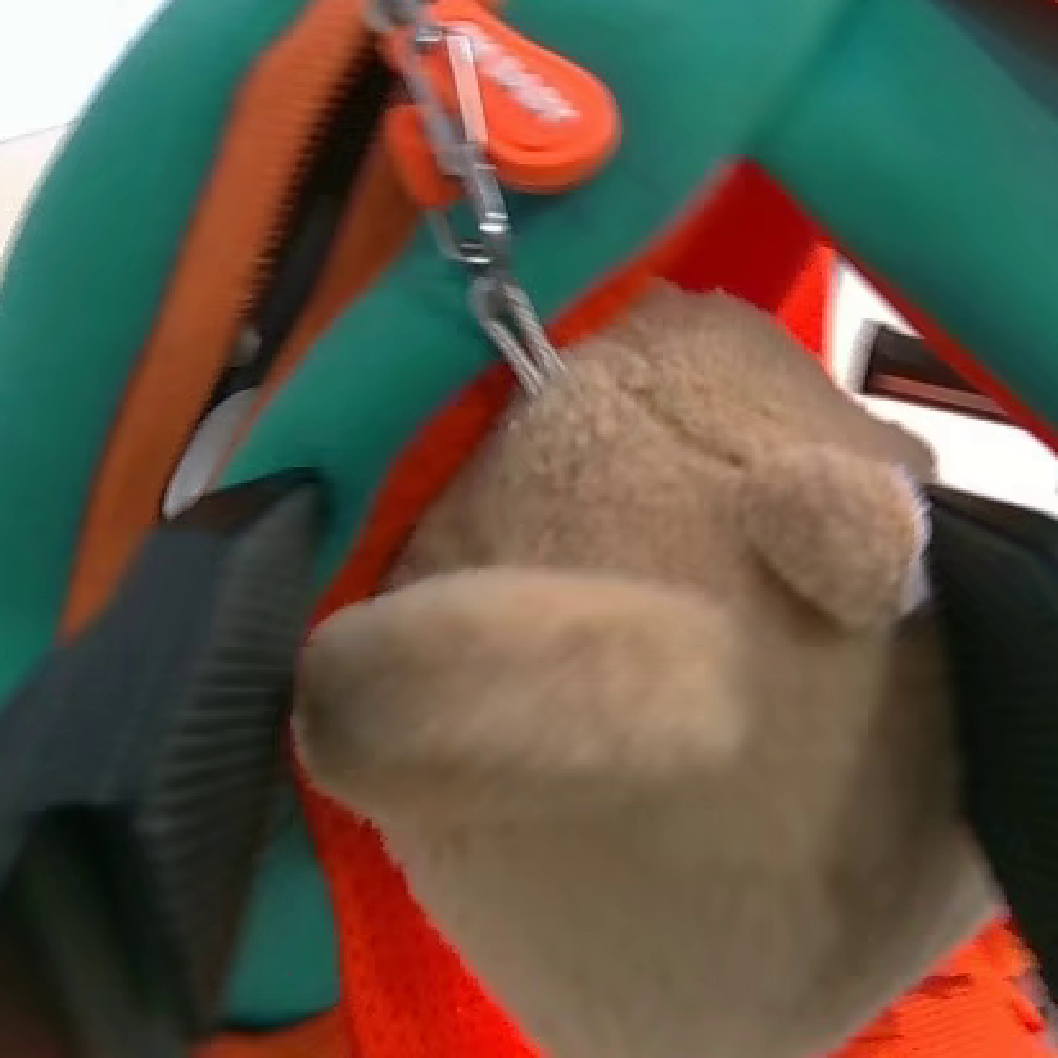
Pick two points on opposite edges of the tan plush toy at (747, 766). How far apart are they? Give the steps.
Actual span: about 6.3 cm
Edge pixels: (477, 452), (927, 976)
Span in the image = sqrt((927 - 477)^2 + (976 - 452)^2) = 691 px
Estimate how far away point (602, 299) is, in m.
0.098
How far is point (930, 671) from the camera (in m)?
0.088
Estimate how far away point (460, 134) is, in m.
0.091
